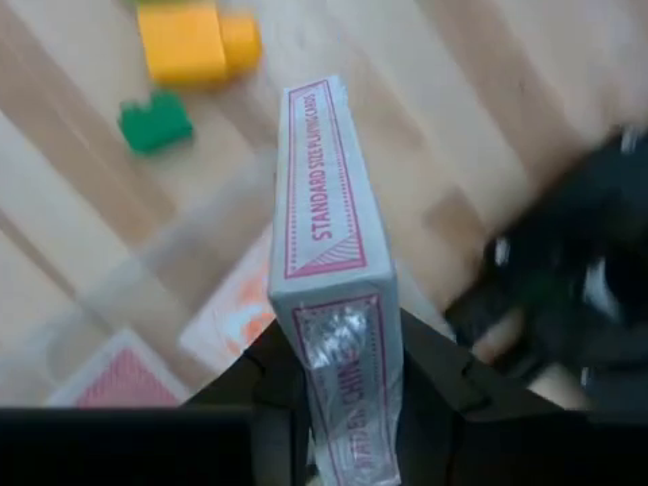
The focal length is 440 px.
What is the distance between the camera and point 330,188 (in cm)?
8.8

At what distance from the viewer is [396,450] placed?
8.7 centimetres

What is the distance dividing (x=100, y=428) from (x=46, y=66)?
255mm

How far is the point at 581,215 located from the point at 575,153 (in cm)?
4.8

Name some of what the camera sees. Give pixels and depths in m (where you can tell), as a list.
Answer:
- yellow block (195, 39): 0.211 m
- small green block (157, 124): 0.211 m
- clear tub (128, 317)

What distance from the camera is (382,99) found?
10.46 inches

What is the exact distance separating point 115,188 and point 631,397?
0.333 meters

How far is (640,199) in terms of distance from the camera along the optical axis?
0.935 ft

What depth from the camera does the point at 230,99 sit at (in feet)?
0.810

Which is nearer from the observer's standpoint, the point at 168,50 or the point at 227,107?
the point at 168,50

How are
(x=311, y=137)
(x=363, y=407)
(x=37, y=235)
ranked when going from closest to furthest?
(x=363, y=407) → (x=311, y=137) → (x=37, y=235)

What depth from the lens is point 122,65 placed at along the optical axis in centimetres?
23.3

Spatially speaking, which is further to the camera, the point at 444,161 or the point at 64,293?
the point at 444,161

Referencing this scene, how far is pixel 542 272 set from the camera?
0.897 feet

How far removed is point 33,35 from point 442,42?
23.0cm

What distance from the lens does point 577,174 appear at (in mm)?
278

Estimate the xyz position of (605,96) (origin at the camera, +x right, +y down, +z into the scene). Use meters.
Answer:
(0.188, -0.098, 0.298)

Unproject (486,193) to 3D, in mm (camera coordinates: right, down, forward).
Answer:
(105, -32, 288)
